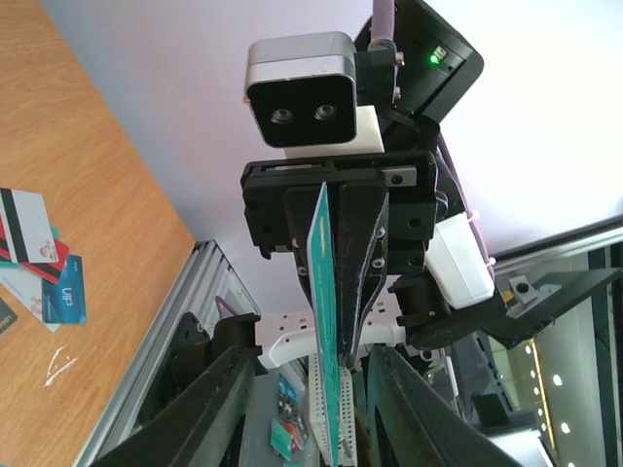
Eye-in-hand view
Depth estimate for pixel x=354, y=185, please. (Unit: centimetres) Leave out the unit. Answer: 17.8
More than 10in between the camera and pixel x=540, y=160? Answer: Yes.
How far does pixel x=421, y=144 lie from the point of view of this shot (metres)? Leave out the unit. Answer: 0.263
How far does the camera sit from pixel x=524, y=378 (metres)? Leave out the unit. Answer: 3.282
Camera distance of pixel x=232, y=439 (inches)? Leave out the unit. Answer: 3.2
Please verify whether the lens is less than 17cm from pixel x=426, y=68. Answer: No.
